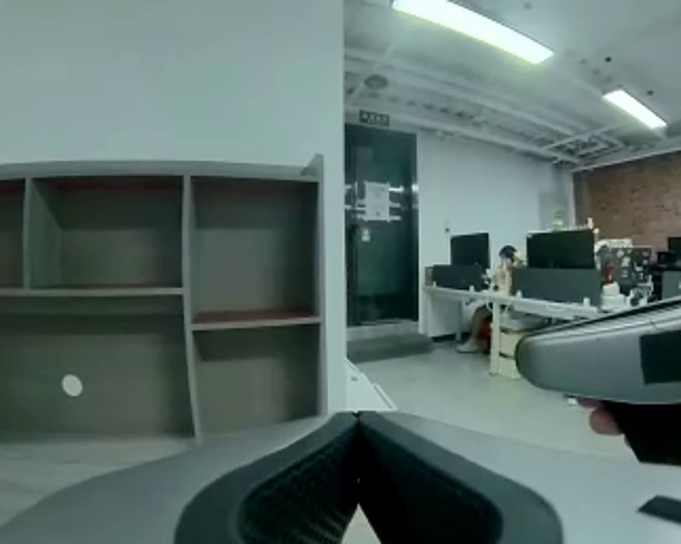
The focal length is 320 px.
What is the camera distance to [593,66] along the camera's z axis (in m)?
2.222

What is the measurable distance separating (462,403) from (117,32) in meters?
2.755

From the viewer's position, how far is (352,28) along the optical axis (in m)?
2.074

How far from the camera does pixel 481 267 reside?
10.066 feet

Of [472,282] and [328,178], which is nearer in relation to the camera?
[328,178]

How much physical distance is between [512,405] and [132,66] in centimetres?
281.2

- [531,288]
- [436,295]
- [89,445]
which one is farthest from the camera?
[436,295]

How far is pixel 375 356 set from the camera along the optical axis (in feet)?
11.208

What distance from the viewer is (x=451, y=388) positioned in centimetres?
258.8

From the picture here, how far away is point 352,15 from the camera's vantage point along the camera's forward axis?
1937 mm

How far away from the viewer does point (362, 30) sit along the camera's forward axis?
2.097 metres

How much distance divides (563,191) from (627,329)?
6117 millimetres

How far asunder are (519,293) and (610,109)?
9.278ft

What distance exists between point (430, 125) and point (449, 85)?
928 mm

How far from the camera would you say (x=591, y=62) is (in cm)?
217.6

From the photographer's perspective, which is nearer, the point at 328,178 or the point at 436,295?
the point at 328,178

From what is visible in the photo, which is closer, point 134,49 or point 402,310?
point 134,49

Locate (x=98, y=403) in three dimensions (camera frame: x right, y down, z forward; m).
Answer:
(-0.538, 0.296, 0.588)

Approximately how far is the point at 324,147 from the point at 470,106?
3605 millimetres

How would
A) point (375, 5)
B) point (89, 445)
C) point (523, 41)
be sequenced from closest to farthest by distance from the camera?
point (89, 445) → point (523, 41) → point (375, 5)

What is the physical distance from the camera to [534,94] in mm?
2916

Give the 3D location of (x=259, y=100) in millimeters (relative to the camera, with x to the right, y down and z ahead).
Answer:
(-192, -401, 681)

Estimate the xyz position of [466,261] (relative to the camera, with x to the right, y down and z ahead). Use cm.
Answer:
(136.4, -11.1, 332.3)
